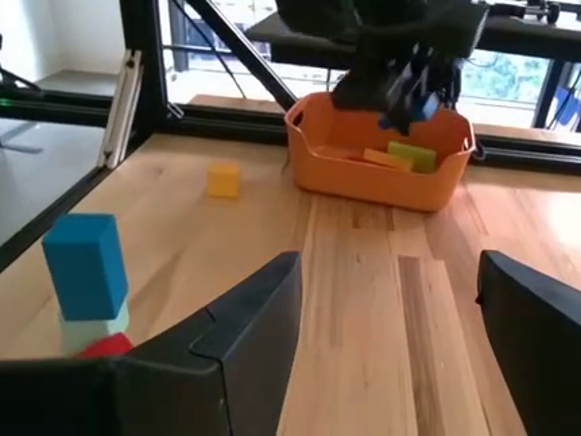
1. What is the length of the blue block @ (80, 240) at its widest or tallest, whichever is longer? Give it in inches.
It's about 2.6 in long.
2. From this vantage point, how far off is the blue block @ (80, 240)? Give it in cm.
It's about 24.2 cm away.
